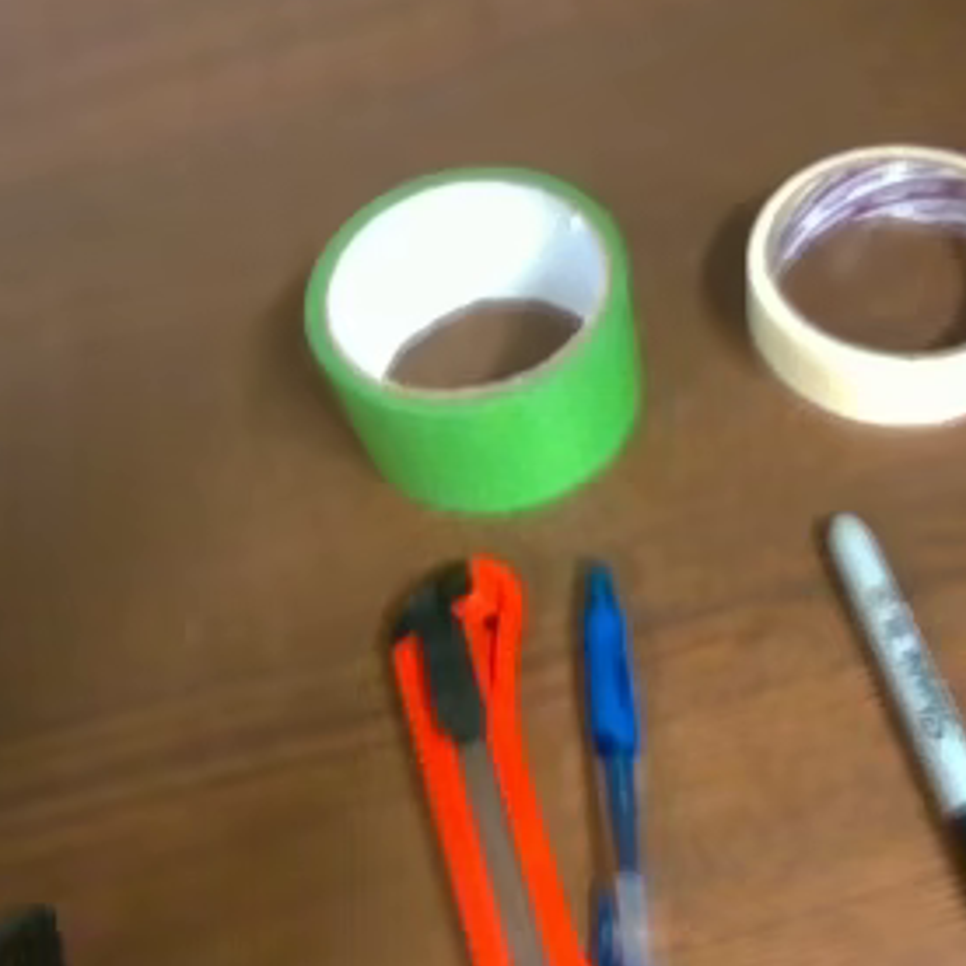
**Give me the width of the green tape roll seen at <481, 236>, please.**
8.5 cm

